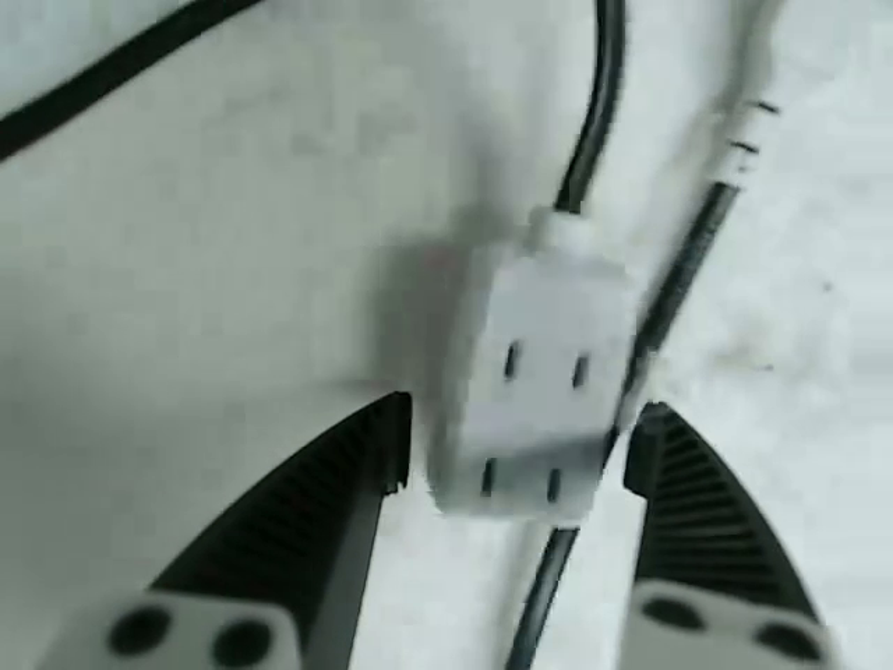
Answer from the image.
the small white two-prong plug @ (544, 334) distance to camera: 12 cm
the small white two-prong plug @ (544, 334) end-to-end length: 6 cm
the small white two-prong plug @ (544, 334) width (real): 3 cm
